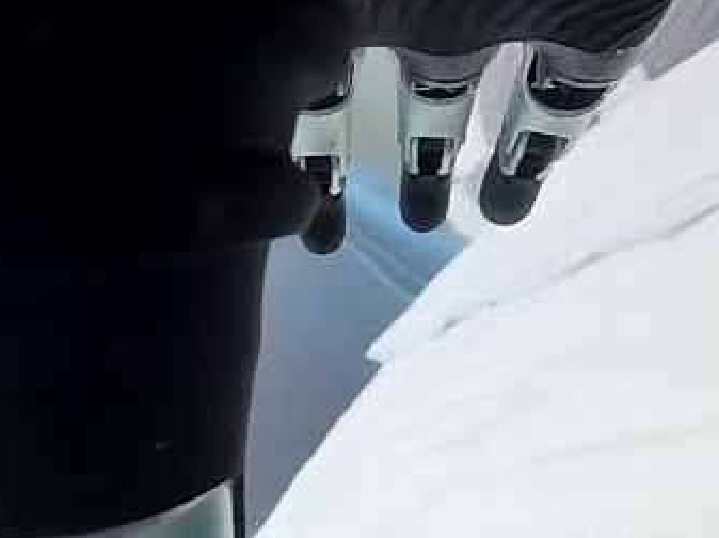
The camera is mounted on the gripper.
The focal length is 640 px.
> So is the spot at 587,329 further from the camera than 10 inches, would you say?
yep
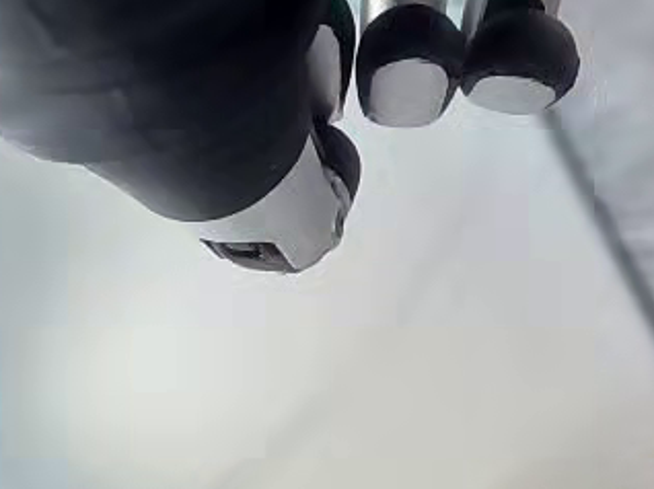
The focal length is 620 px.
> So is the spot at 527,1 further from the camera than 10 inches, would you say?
nope
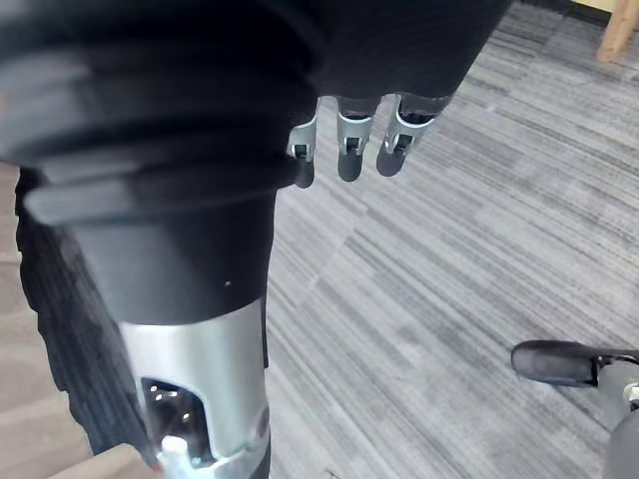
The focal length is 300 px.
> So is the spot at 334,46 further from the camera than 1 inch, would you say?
yep
